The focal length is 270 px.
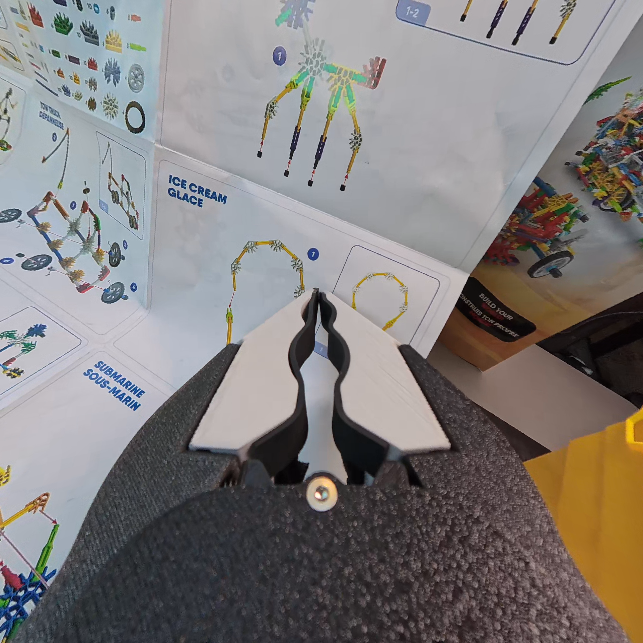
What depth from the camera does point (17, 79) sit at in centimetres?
22.3

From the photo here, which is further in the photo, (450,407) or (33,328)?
(33,328)

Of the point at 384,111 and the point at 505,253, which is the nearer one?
the point at 384,111

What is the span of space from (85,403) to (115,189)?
142 millimetres

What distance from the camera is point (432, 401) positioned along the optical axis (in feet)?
0.249

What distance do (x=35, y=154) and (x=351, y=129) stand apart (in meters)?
0.273

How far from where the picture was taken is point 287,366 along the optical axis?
0.286 ft

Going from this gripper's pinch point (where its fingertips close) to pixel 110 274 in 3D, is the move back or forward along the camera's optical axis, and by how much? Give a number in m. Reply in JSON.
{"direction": "forward", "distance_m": 0.050}

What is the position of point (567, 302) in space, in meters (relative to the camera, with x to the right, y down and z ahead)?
(0.179, -0.014, 0.196)

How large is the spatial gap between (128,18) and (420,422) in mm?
230

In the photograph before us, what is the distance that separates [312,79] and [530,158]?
101mm

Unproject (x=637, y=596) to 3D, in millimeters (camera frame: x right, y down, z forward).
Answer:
(113, 99, 97)

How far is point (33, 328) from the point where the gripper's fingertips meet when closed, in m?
0.183

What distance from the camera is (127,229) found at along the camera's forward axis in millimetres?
190

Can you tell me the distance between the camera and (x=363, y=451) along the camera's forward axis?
7.0 cm

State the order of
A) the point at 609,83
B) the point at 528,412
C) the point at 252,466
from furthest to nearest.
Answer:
the point at 528,412
the point at 609,83
the point at 252,466

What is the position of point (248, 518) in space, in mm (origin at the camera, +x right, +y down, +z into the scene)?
(-13, 35, 48)

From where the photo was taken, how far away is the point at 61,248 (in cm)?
20.7

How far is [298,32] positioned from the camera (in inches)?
4.73

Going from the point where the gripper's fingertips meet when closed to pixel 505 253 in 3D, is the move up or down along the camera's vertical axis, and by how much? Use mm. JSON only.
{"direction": "up", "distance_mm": 39}

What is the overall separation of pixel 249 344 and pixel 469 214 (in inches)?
4.48

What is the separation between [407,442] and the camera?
65 millimetres

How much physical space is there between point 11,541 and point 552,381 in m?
0.440

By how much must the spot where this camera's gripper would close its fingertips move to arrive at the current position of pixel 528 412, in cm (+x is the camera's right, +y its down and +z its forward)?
(20.2, 10.4, 11.1)

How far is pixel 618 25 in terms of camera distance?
0.091 meters

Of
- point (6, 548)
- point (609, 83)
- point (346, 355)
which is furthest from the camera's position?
point (609, 83)

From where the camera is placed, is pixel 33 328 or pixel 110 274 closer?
pixel 33 328
